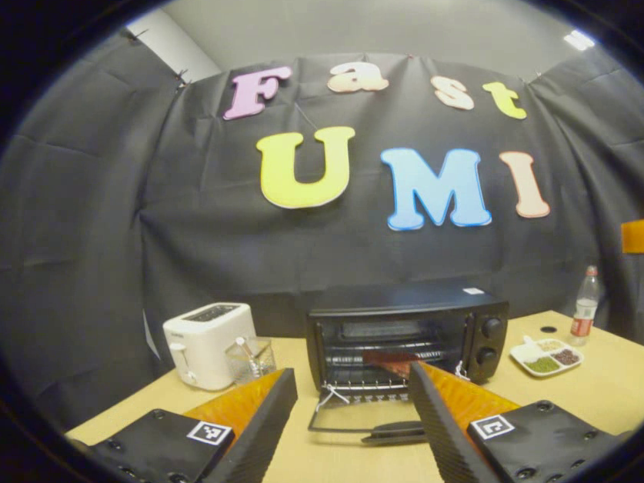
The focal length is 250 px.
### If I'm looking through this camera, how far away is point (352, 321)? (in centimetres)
38.0 centimetres

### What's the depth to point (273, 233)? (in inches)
31.3 inches

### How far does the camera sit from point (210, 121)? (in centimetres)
90.7 centimetres

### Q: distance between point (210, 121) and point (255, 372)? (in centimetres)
110.4 centimetres

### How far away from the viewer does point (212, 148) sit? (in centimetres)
87.2 centimetres

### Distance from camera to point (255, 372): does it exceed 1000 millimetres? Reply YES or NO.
NO

